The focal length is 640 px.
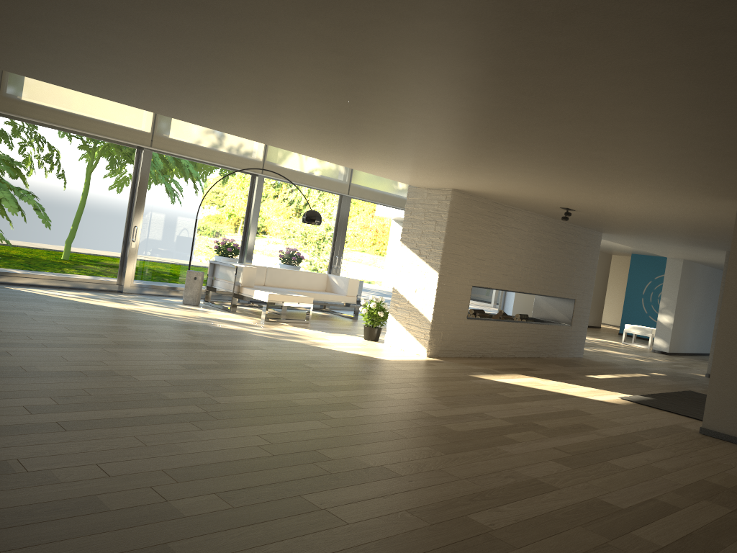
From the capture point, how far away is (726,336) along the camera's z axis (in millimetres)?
5220

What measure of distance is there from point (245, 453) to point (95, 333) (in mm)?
3134

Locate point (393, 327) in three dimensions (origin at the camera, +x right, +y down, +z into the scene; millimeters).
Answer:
(300, 713, 7723)

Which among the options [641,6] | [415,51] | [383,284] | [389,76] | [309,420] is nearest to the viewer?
[641,6]

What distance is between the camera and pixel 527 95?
321cm

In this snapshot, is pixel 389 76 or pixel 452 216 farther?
pixel 452 216

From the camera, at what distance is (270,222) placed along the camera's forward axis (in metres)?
10.5

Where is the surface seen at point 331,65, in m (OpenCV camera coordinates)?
(-0.19, -1.02, 3.20)

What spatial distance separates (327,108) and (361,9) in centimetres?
177

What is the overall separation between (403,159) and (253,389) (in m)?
2.52

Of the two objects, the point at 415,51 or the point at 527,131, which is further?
the point at 527,131

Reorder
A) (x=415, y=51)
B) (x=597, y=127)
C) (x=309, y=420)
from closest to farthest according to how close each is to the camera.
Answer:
(x=415, y=51), (x=597, y=127), (x=309, y=420)

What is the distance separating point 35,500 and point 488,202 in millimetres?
6327

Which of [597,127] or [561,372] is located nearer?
[597,127]

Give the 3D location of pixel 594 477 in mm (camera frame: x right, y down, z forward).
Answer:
(1263, 1172, 3573)

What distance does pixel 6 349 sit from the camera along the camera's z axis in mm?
4500

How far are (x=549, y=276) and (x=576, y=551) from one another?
6.71m

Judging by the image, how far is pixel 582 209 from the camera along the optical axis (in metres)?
7.42

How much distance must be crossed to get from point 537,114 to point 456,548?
7.55 feet

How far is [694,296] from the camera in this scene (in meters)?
13.5

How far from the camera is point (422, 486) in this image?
301cm

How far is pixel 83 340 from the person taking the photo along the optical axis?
526cm

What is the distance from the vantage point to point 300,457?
315 cm
